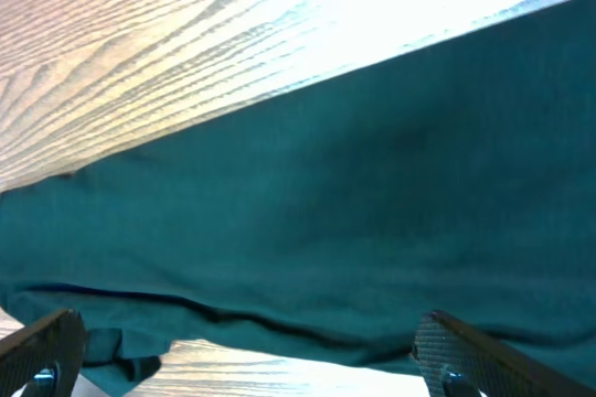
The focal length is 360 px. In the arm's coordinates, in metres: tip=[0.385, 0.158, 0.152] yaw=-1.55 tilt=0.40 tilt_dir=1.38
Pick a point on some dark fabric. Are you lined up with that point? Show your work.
Dark fabric: pixel (386, 197)
Where the gripper would land: (344, 175)
Error right in the image ≈ 0.027 m
Error up in the image ≈ -0.012 m
Image right, in the arm's axes = (cos(yaw), sin(yaw)) = (cos(-1.55), sin(-1.55)) = (0.021, -1.000)
Image up, in the arm's axes = (-sin(yaw), cos(yaw)) = (1.000, 0.021)
Move = error right · image right + error up · image up = 0.027 · (0.021, -1.000) + (-0.012) · (1.000, 0.021) = (-0.011, -0.027) m
New position = tip + move = (0.385, 0.158) + (-0.011, -0.027) = (0.374, 0.131) m
Distance to move = √((-0.011)² + (-0.027)²) = 0.029 m
Lined up (within 0.02 m)? 0.029 ≥ 0.02, so no
